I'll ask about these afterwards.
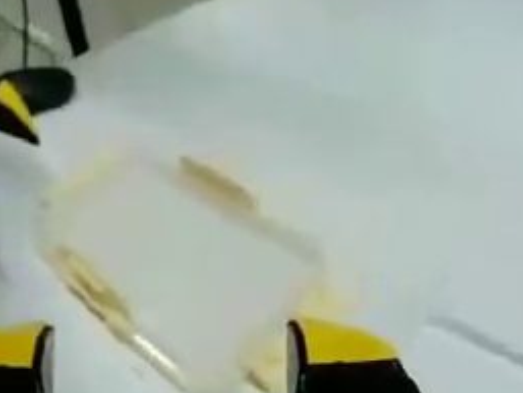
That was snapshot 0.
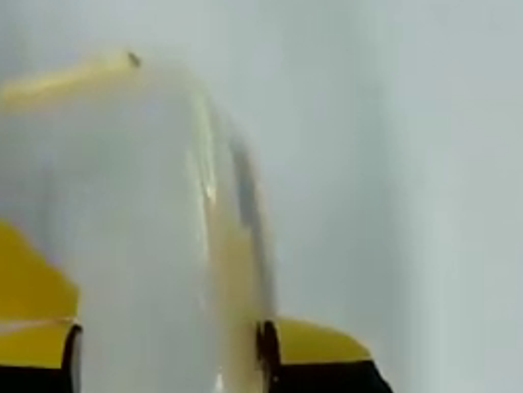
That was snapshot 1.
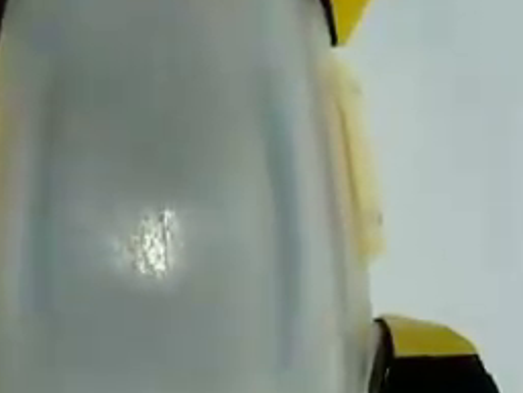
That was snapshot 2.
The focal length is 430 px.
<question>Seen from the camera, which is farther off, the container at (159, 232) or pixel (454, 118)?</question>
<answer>Pixel (454, 118)</answer>
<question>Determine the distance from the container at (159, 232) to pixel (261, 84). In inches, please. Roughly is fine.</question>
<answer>2 in</answer>
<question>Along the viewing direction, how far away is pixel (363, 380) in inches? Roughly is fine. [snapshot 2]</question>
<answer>5 in</answer>
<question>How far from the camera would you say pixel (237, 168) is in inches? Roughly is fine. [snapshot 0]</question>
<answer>12 in</answer>
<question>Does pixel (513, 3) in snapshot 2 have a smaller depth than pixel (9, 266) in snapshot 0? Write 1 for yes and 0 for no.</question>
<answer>0</answer>
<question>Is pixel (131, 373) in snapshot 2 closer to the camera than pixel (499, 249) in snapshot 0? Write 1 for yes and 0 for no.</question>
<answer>1</answer>
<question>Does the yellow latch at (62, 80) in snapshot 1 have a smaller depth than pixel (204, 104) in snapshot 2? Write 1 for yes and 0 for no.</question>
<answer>0</answer>
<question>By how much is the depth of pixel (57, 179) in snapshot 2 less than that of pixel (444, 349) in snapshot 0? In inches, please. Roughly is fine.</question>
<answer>4 in</answer>
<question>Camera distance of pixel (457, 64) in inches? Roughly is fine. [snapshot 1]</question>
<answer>8 in</answer>
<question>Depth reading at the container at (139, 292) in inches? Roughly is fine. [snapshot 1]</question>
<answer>8 in</answer>
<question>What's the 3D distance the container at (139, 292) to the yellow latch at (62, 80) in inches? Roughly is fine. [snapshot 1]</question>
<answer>5 in</answer>
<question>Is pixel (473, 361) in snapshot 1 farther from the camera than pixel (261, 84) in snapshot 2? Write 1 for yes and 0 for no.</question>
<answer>1</answer>
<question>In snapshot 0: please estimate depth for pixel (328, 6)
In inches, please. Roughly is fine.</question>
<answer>21 in</answer>
